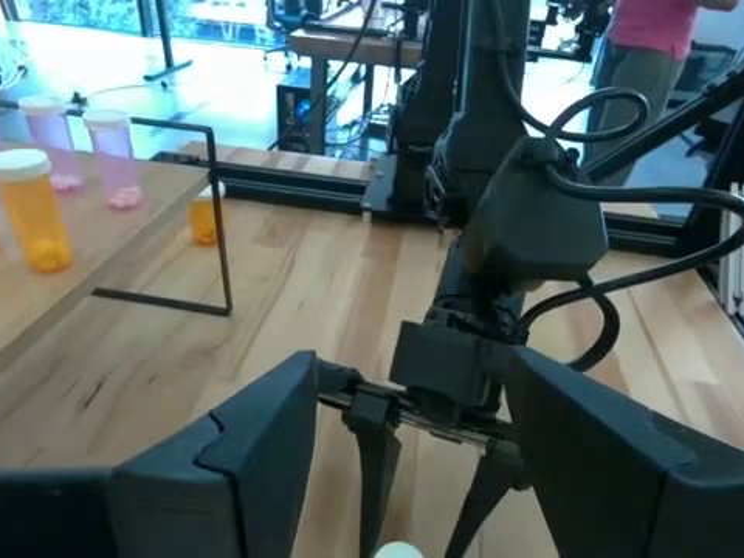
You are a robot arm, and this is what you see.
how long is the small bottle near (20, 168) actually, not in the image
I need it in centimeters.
6.5cm.
